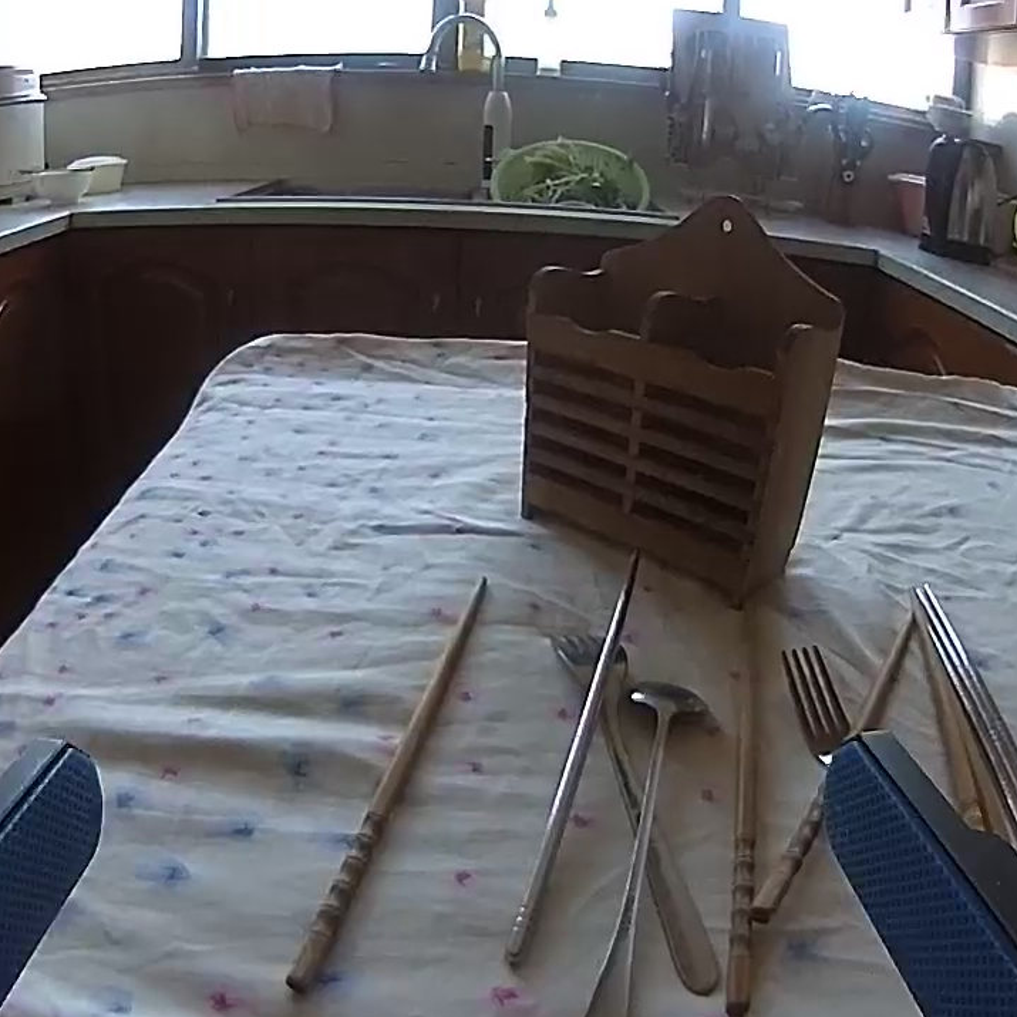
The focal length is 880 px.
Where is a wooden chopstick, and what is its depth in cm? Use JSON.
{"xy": [329, 919], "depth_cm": 23.3}
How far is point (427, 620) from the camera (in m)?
0.388
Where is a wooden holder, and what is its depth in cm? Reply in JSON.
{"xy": [677, 380], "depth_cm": 39.8}
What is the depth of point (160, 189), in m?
1.677
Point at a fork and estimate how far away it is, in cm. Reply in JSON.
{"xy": [677, 912], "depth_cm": 24.3}
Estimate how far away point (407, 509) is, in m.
0.488
